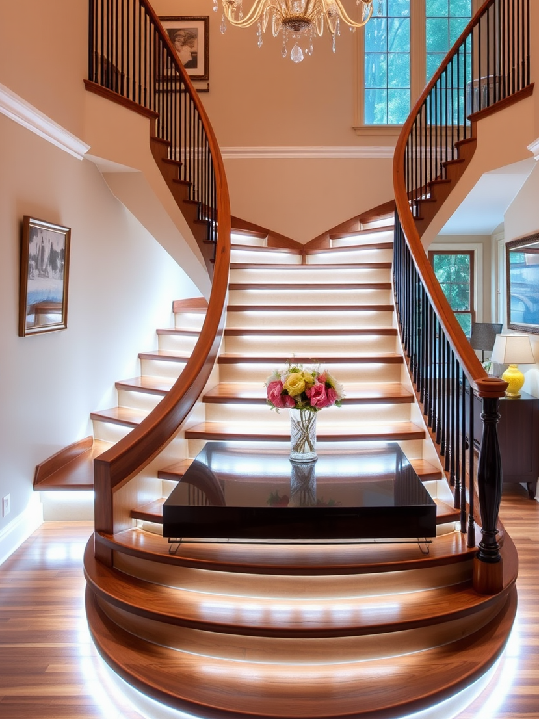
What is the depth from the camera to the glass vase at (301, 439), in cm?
307.4
